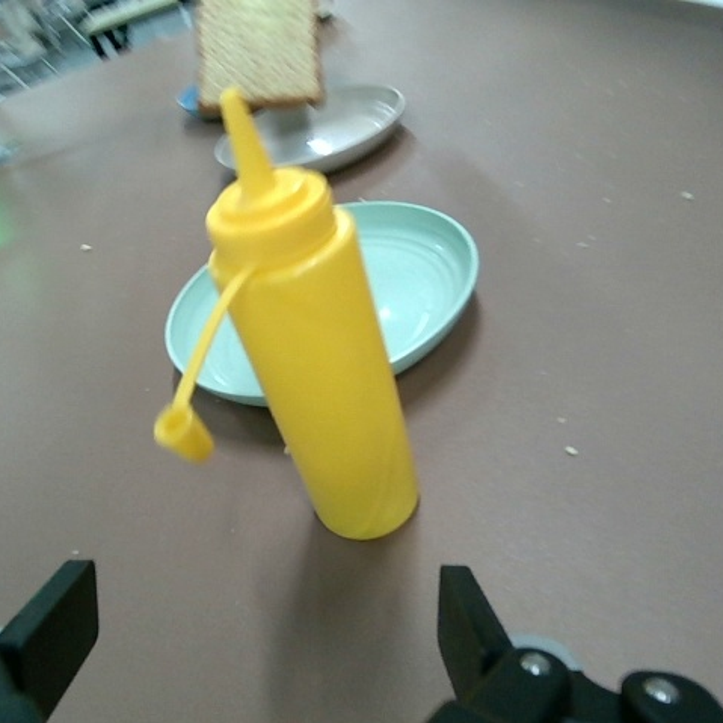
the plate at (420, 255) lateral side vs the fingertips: Right
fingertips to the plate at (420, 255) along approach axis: 9.1 inches
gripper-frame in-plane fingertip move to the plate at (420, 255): 3.3 inches to the right / 4.1 inches up
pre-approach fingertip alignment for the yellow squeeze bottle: 0.1 inches to the right / 3.4 inches up
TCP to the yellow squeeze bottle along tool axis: 0.5 inches
